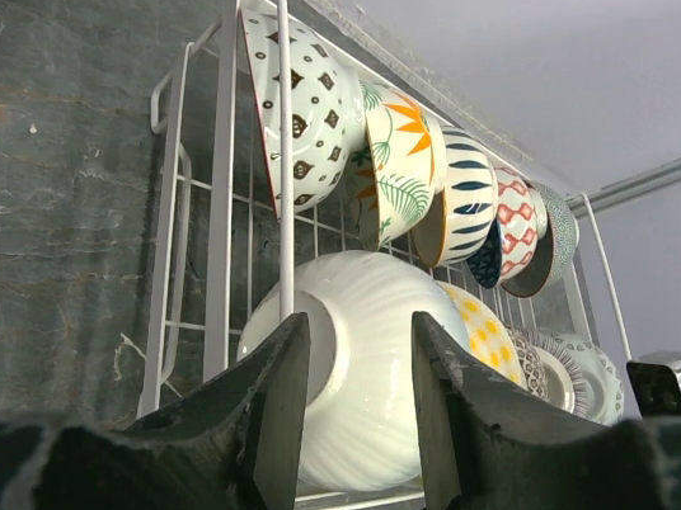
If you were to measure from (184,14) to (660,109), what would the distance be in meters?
0.641

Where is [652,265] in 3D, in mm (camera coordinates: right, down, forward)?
(526, 18, 804)

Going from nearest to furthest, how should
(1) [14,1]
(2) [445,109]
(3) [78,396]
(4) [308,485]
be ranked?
(4) [308,485], (3) [78,396], (1) [14,1], (2) [445,109]

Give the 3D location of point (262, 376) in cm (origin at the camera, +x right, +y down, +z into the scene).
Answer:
(-1.5, 2.3, 9.6)

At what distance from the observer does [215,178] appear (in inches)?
8.89

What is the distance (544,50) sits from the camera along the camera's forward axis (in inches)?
22.47

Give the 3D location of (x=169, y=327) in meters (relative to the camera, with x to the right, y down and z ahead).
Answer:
(-0.100, 0.043, 0.295)

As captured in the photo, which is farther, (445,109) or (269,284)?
(445,109)

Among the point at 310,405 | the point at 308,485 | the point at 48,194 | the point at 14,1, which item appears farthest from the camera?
the point at 14,1

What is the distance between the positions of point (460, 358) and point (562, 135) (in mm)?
725

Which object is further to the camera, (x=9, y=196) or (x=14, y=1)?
(x=14, y=1)

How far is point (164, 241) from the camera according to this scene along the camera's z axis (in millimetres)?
254

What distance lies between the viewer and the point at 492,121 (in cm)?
69.5

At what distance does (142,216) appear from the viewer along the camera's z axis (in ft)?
1.003

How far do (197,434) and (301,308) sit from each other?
14.7cm

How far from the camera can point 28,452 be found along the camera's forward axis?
3.4 cm

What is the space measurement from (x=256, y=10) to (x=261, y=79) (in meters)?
0.058

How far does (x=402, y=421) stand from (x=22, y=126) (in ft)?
0.820

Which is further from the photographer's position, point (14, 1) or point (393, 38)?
point (393, 38)

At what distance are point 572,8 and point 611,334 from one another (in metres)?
0.537

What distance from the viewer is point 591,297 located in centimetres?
85.0

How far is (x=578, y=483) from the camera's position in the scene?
40 millimetres

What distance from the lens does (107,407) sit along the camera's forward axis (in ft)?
0.845
